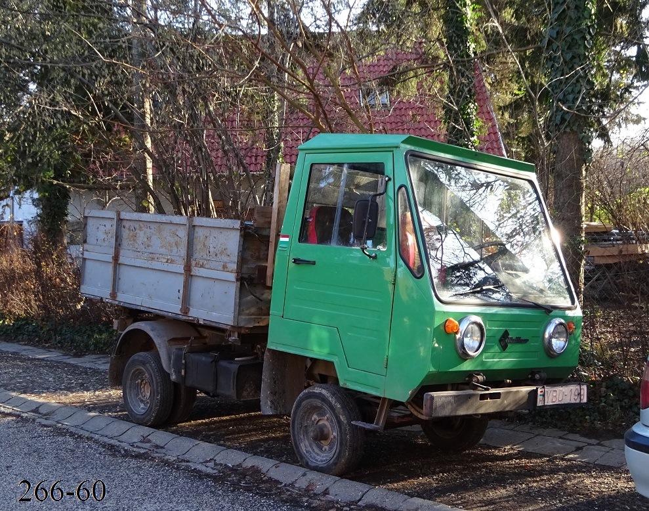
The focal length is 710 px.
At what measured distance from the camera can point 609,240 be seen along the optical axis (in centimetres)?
789

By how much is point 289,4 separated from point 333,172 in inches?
147

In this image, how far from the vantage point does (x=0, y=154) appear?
13688mm

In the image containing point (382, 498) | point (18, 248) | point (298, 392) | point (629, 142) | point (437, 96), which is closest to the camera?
point (382, 498)

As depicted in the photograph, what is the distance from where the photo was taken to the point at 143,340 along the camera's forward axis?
7727 millimetres

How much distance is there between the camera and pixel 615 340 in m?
7.41

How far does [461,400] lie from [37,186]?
470 inches

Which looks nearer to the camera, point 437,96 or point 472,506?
point 472,506

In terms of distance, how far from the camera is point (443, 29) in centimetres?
1070

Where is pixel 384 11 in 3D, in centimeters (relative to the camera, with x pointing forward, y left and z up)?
(952, -80, 328)

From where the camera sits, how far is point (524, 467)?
6.02 m

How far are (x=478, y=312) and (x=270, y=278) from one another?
6.22ft

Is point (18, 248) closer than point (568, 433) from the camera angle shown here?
No

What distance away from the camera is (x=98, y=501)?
5.01 metres

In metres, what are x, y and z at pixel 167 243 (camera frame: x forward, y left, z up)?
(6.95, 1.54, 0.12)

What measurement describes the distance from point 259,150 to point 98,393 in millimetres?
4229

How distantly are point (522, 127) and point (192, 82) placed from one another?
211 inches

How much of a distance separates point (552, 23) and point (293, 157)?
20.1 feet

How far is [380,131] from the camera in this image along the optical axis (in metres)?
10.0

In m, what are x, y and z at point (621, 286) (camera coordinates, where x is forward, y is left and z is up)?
(7.32, -3.06, -0.32)

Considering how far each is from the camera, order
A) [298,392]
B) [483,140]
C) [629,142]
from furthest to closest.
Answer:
[483,140] > [629,142] > [298,392]

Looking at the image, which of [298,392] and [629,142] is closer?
[298,392]

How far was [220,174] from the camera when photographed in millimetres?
10297
